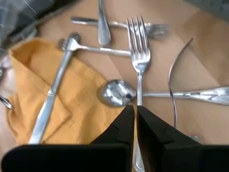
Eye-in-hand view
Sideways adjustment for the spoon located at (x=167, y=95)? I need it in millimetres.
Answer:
Right by 48 mm
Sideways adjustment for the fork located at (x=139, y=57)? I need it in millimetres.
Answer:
Right by 14 mm
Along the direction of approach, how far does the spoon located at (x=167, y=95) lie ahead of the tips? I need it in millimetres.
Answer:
About 85 mm
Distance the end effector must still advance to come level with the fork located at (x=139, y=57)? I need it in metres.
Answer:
About 0.12 m
